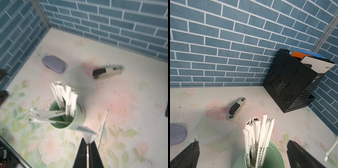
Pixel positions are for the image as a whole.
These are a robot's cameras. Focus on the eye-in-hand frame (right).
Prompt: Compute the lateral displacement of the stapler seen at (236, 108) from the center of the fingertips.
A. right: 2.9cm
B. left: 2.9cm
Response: B. left: 2.9cm

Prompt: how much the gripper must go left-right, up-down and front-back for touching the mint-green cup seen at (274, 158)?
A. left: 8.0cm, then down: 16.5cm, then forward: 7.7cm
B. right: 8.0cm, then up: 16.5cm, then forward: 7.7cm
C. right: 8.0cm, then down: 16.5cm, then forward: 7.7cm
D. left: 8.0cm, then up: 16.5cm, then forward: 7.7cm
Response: C. right: 8.0cm, then down: 16.5cm, then forward: 7.7cm

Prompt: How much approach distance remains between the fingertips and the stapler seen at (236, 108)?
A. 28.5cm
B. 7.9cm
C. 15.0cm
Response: A. 28.5cm

